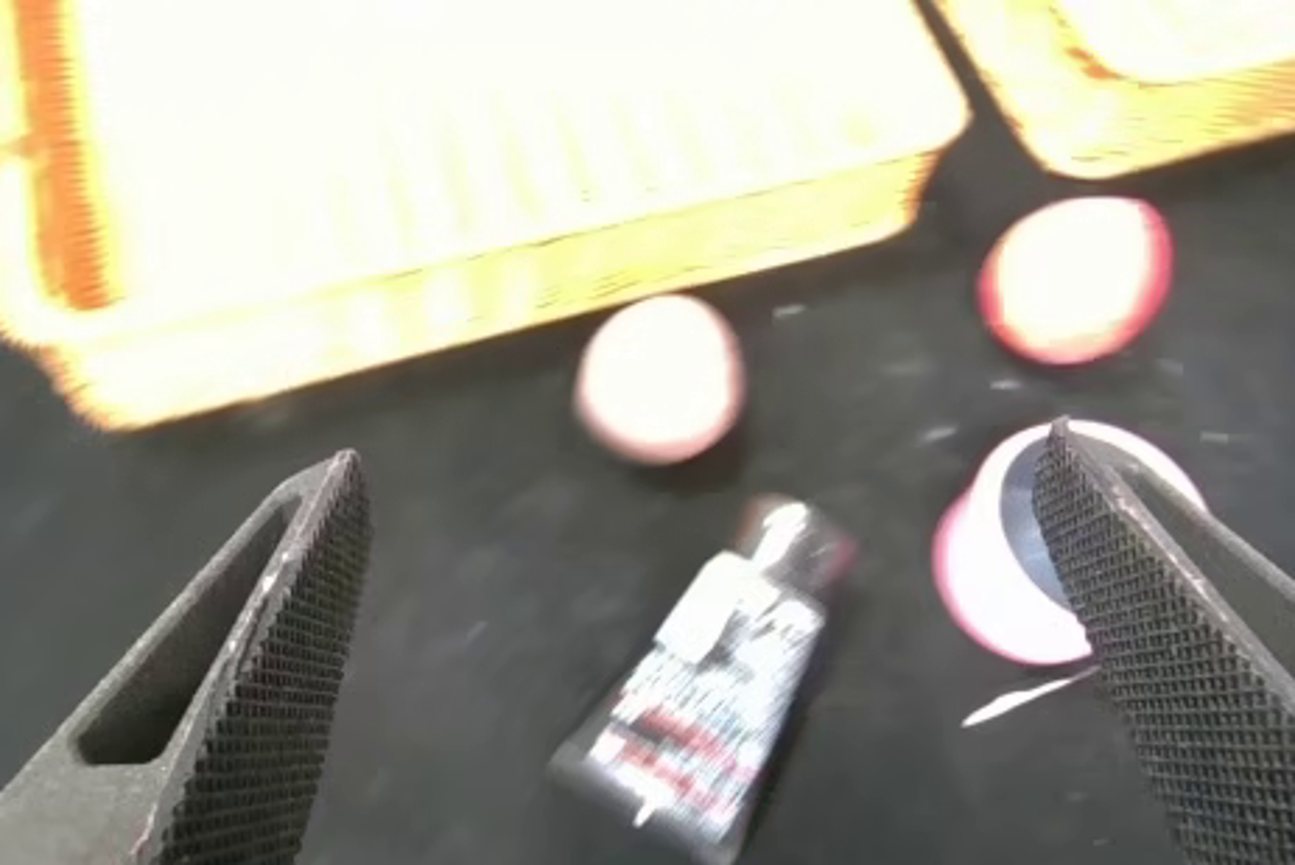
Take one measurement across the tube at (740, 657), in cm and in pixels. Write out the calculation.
True size ≈ 13.2 cm
Edges: (634, 824), (826, 522)
Size in pixels = √((826 − 634)² + (824 − 522)²) = 358 px
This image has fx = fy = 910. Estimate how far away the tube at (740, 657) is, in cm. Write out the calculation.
Distance = focal length × true size ÷ size in pixels = 910 × 13.2 ÷ 358 = 33.6 cm
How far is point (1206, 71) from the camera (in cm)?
42.5
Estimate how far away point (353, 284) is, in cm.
35.2
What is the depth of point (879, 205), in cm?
42.6
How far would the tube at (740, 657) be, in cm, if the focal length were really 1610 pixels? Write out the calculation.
Distance = focal length × true size ÷ size in pixels = 1610 × 13.2 ÷ 358 = 59.4 cm
